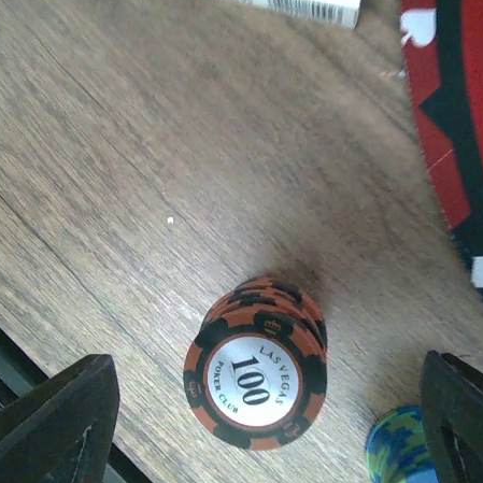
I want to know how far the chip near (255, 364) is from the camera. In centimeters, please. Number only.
11.3
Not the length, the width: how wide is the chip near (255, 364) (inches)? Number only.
1.5
